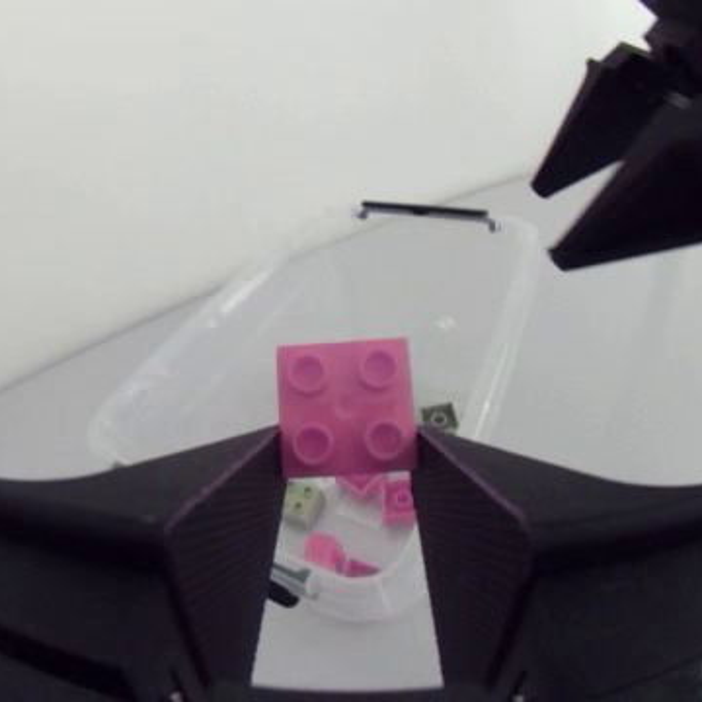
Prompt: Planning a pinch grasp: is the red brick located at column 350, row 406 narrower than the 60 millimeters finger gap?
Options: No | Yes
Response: Yes

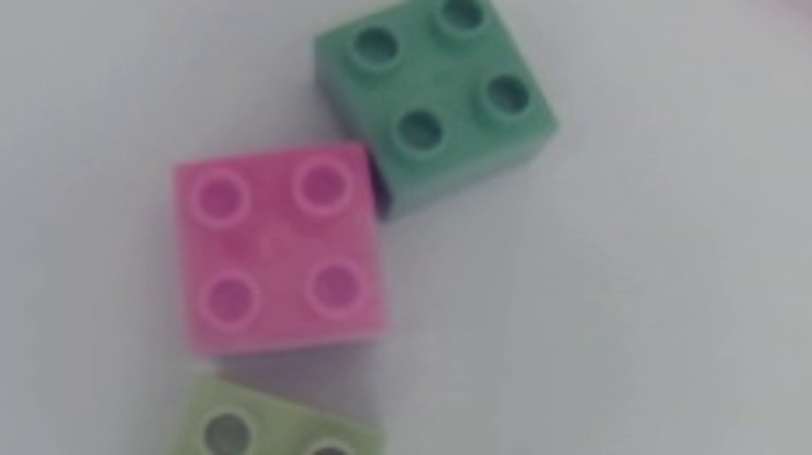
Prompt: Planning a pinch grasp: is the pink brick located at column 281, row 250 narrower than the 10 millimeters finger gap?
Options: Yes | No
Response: No

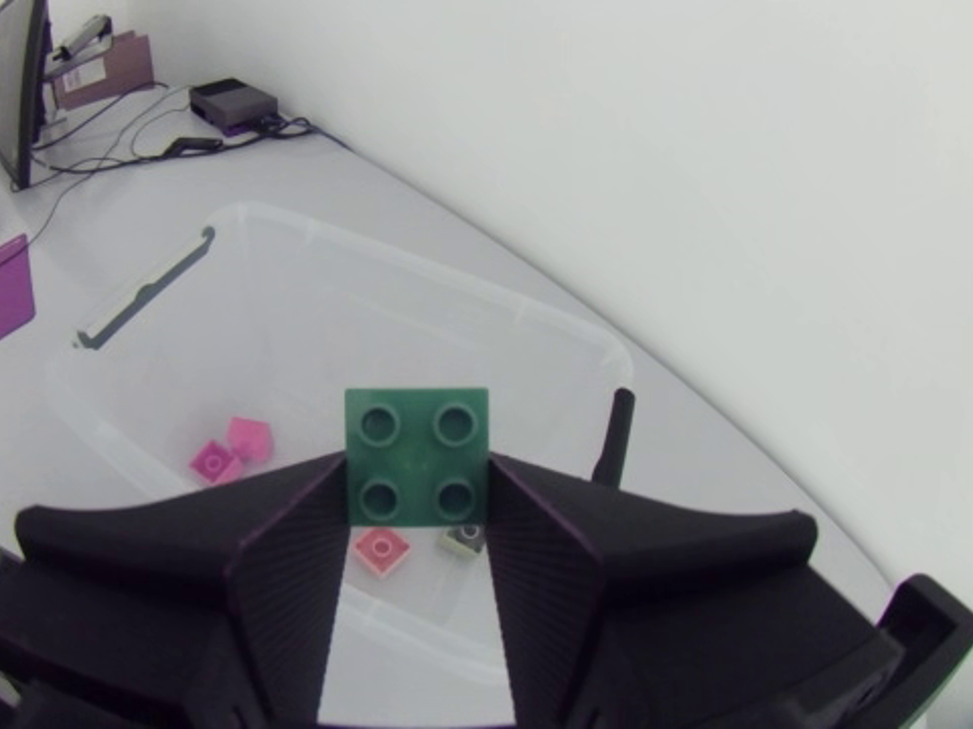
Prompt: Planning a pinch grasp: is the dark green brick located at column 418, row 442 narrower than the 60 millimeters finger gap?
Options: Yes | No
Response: Yes

